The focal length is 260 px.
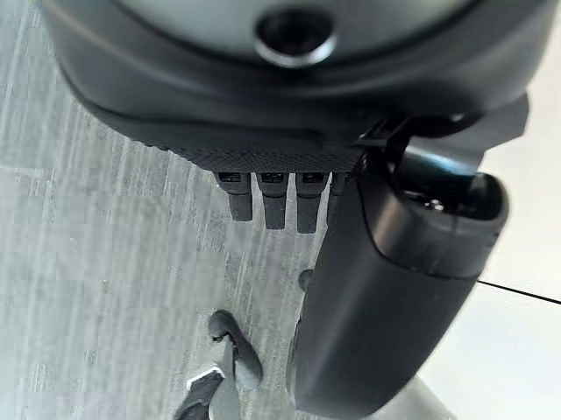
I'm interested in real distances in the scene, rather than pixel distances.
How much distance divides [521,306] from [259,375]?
0.52m

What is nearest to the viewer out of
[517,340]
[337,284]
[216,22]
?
[216,22]

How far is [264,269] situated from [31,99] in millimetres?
630

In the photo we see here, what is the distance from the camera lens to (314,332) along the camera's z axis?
7.8 cm

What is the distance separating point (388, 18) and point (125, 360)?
78.8 cm

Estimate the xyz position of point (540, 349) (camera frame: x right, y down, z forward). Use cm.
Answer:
(29.4, 15.2, 31.3)

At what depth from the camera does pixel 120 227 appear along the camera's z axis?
592 millimetres

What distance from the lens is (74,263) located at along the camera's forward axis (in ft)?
1.96

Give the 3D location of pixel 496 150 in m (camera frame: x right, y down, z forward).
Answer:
(0.351, -0.122, 0.459)

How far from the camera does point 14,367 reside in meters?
0.62

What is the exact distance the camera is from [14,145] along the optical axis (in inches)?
22.57

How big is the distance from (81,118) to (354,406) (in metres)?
0.74

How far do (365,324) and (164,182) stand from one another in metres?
0.61

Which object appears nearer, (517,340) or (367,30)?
(367,30)

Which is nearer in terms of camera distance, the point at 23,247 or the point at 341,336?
the point at 341,336

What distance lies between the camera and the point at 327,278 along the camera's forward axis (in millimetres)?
74

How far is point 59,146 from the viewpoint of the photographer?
0.58m

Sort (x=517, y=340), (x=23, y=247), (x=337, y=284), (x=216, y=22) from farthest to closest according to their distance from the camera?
(x=23, y=247)
(x=517, y=340)
(x=337, y=284)
(x=216, y=22)

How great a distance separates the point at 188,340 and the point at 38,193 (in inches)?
18.45

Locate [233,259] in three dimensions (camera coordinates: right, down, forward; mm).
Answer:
(-135, 86, 597)

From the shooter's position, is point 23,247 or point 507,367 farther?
point 23,247

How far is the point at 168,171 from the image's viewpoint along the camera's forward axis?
582 mm

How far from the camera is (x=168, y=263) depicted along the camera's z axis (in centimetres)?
59.8
